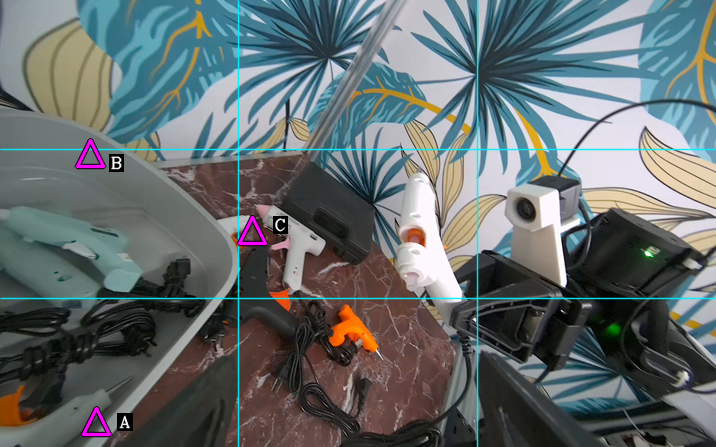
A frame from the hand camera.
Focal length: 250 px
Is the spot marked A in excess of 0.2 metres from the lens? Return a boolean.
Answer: true
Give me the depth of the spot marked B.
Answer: 0.349 metres
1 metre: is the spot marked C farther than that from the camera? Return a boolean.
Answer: false
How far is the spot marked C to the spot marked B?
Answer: 0.253 metres
